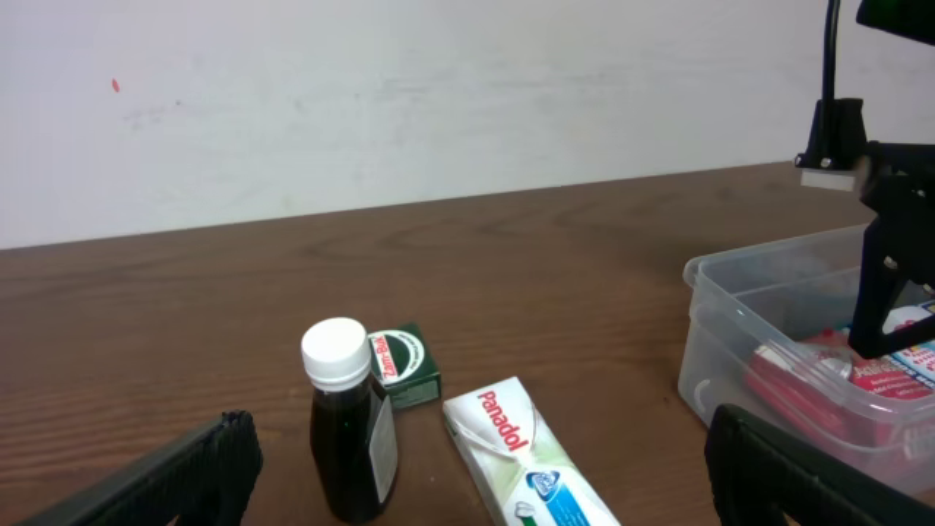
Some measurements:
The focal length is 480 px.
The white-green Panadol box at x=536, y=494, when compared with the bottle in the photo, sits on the right.
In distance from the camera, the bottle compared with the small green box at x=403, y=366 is closer.
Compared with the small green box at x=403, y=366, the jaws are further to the right in the image.
